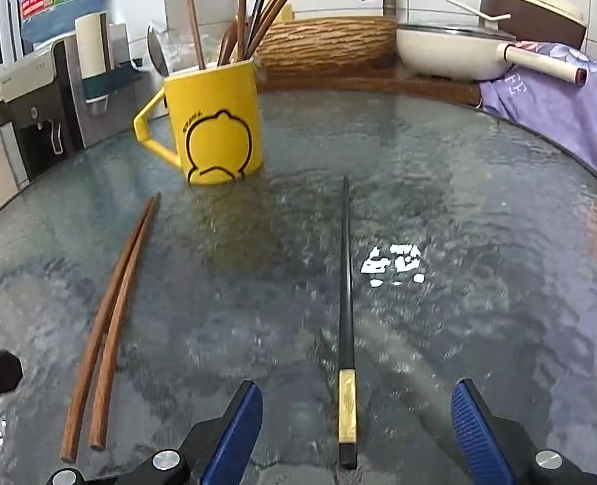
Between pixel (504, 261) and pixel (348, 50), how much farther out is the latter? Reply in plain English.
Pixel (348, 50) is more remote from the camera than pixel (504, 261) by 59.1 centimeters.
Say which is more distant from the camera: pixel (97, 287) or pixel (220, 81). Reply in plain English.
Depth comparison of pixel (97, 287) and pixel (220, 81): the farther is pixel (220, 81).
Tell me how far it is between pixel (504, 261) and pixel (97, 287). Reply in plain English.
As the crow flies, pixel (504, 261) to pixel (97, 287) is 26.3 centimeters.
